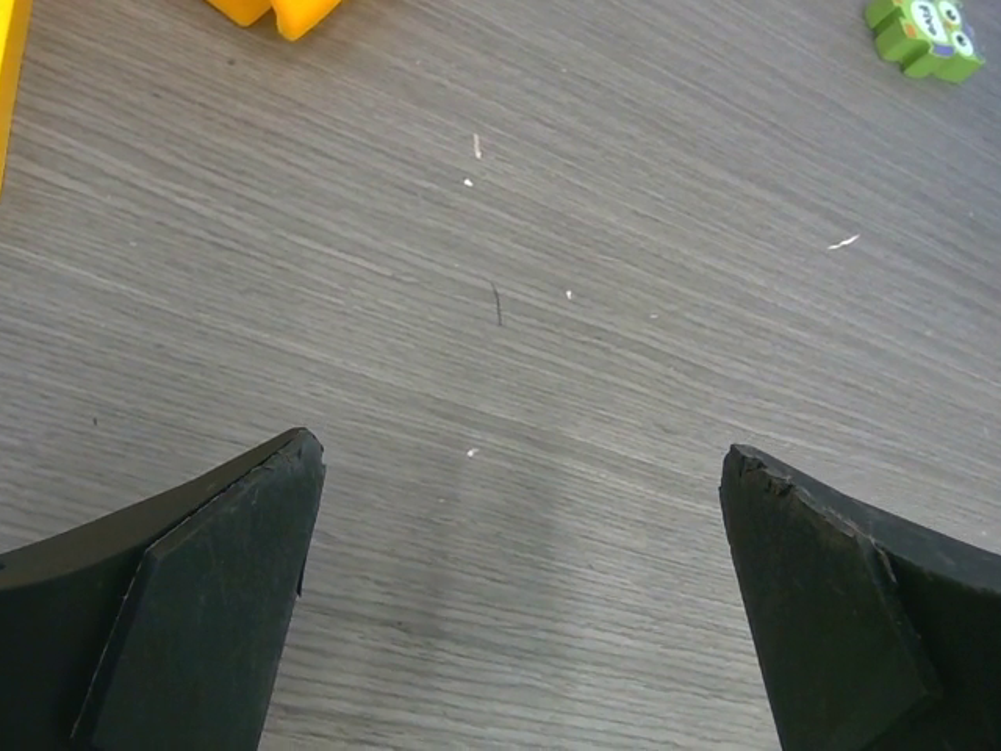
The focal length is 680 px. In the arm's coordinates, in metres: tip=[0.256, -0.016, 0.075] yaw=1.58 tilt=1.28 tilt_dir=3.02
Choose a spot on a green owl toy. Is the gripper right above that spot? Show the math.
Green owl toy: pixel (922, 32)
Where the gripper would land: (437, 513)
Error right in the picture ≈ 0.264 m
Error up in the picture ≈ 0.288 m
Picture right, in the arm's axes = (cos(yaw), sin(yaw)) = (cos(1.58), sin(1.58)) = (-0.009, 1.000)
Picture up, in the arm's axes = (-sin(yaw), cos(yaw)) = (-1.000, -0.009)
Move = error right * picture right + error up * picture up = 0.264 * (-0.009, 1.000) + 0.288 * (-1.000, -0.009) = (-0.290, 0.261) m
Target = tip + move = (0.256, -0.016) + (-0.290, 0.261) = (-0.034, 0.245) m
Length of the move = sqrt((-0.290)^2 + 0.261^2) = 0.390 m
Lined up (within 0.02 m)? 0.390 >= 0.02, so no
